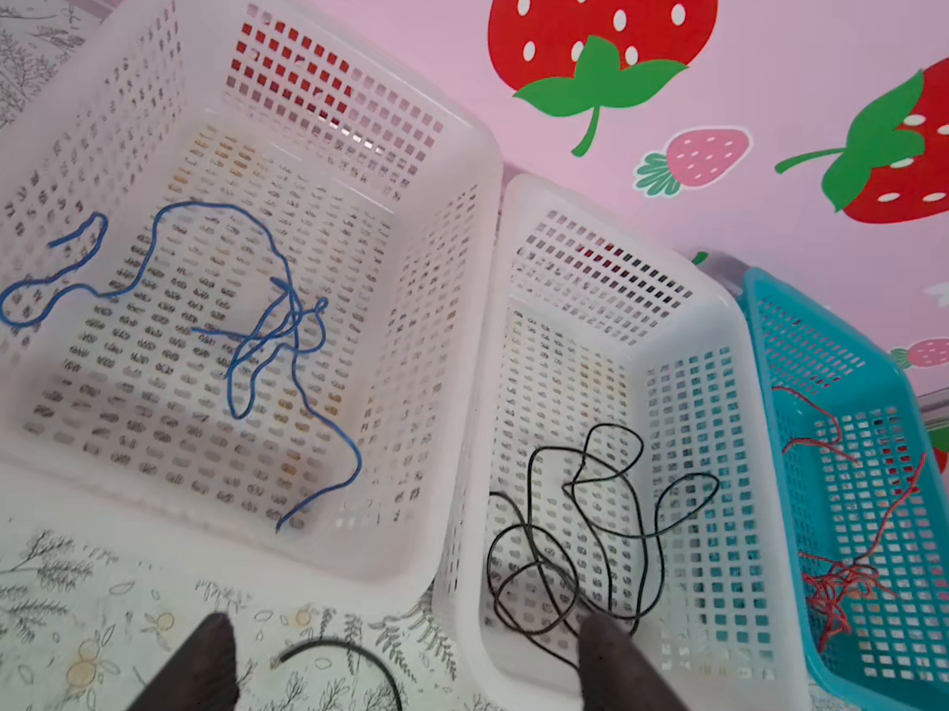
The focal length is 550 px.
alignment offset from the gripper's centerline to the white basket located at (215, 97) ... Left by 15.0 cm, then up by 4.2 cm
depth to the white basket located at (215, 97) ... 44.1 cm
